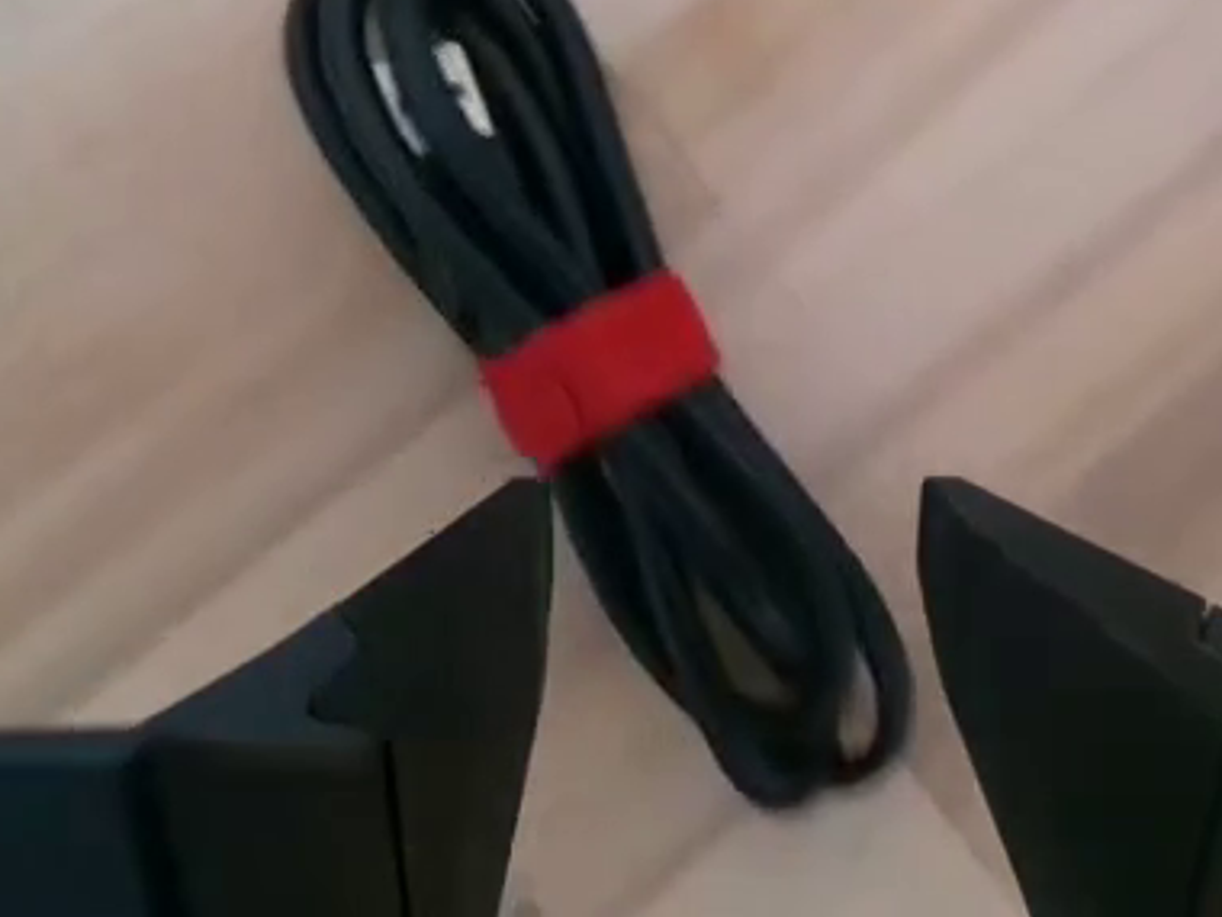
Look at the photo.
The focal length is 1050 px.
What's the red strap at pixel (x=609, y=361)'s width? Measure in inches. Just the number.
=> 0.6
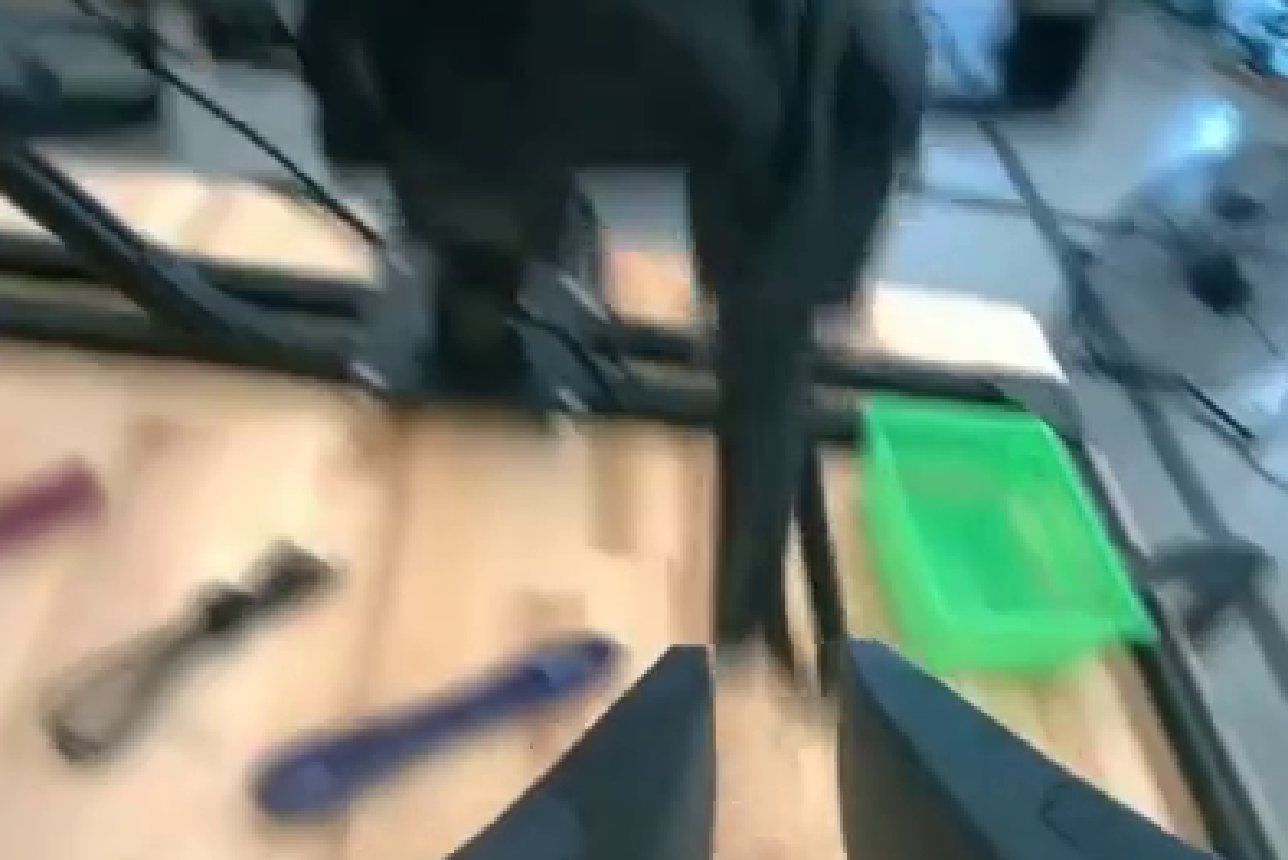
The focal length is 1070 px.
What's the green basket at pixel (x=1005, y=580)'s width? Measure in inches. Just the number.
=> 4.7
